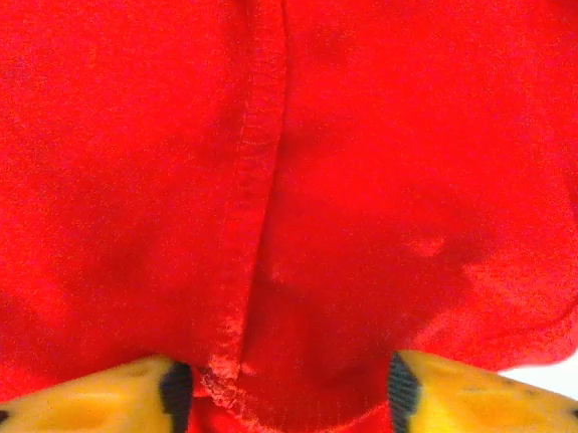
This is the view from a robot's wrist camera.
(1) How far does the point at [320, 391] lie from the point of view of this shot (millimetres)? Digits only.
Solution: 90
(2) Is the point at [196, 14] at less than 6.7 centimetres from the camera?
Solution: No.
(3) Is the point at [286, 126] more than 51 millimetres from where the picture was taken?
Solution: Yes.
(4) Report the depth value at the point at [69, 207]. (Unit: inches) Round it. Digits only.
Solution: 3
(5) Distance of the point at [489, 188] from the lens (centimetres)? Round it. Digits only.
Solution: 9
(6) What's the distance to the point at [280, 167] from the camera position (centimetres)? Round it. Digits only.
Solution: 9
